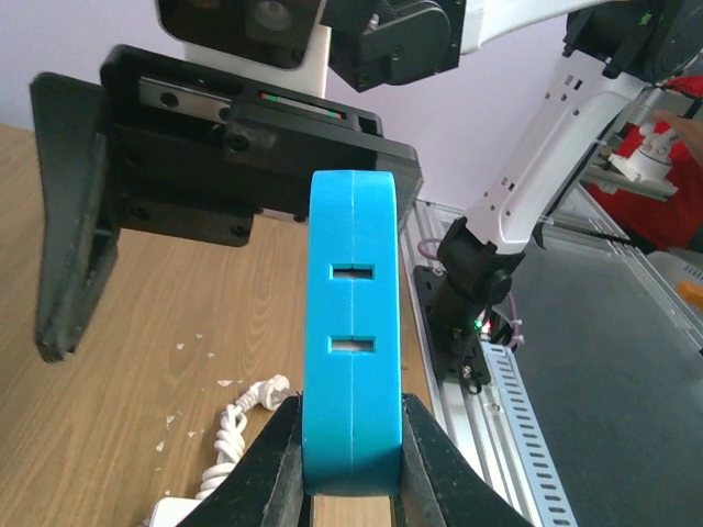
Kindly provide the distance between pixel (52, 443) and pixel (17, 429). I need it in cm. Reply in plain English.
About 2.9 centimetres.
Distance of pixel (52, 443) from the lens, in cm? Reply in plain English.
The camera is 33.5 centimetres from pixel (52, 443).
Along the viewing direction, how far away is pixel (316, 288), in cm? Reply in plain English.
Its depth is about 7.5 centimetres.
What is the distance between the camera and pixel (347, 332), in cm? Reply in plain English.
I'd estimate 7.2 centimetres.
the camera and pixel (203, 30) more than 20 centimetres apart?
No.
